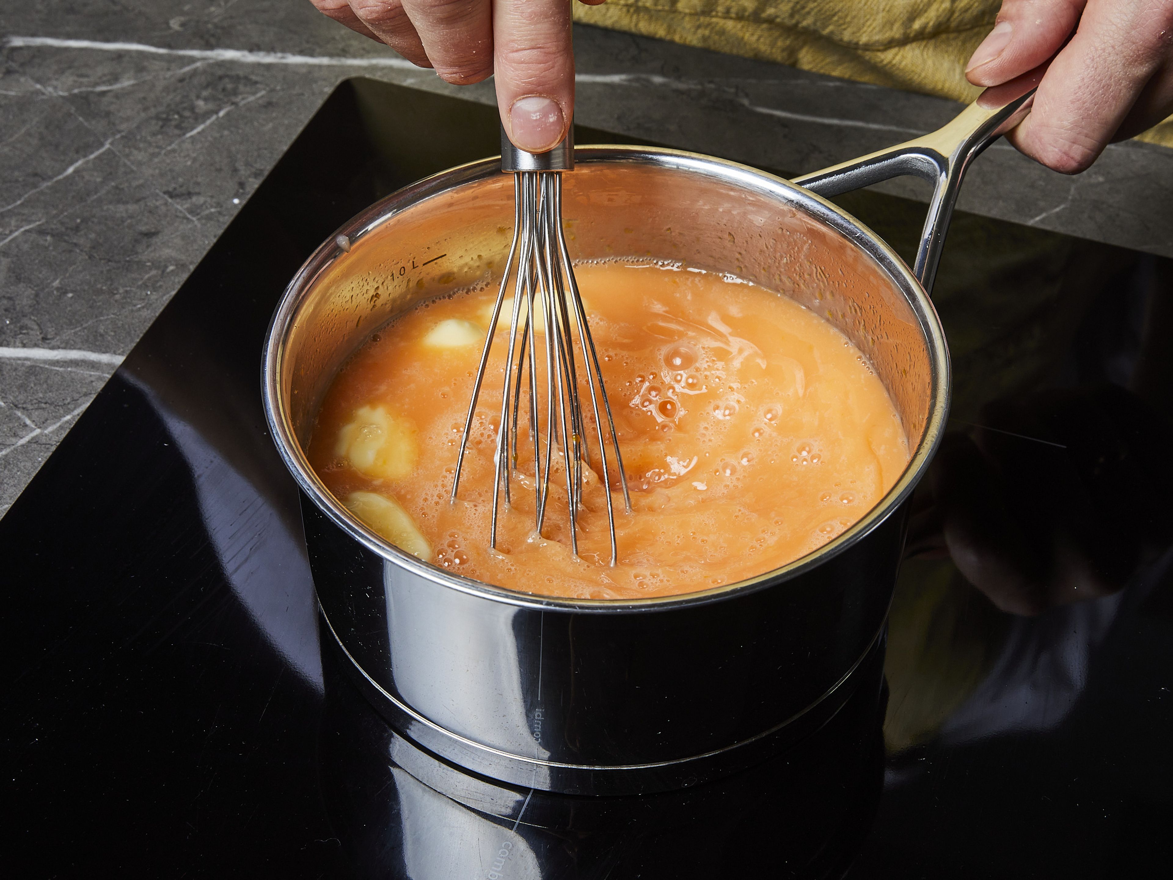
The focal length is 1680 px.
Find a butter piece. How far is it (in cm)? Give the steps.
Pixel: (389, 522)
Opposite edges: (351, 493), (431, 554)
Span in the image = √((431 − 351)² + (554 − 493)²) = 101 px
Physical span ≈ 2.8 cm
Distance = focal length × physical span / span in the image = 1680 × 2.8 / 101 = 46.6 cm
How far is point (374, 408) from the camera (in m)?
0.52
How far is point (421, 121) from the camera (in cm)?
66.6
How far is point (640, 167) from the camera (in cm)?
52.6
